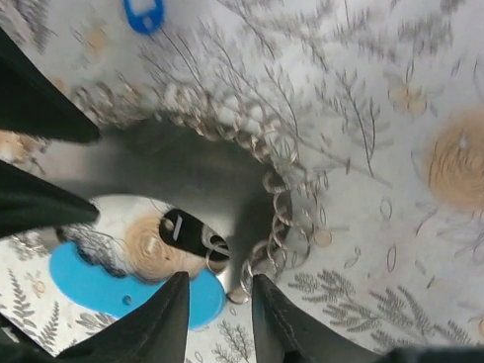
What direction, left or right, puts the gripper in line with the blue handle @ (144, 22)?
Left for the blue handle @ (144, 22).

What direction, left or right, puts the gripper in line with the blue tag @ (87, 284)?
Left for the blue tag @ (87, 284).

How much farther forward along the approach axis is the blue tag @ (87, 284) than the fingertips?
5 centimetres or so.

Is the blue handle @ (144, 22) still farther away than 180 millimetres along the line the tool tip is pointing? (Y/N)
N

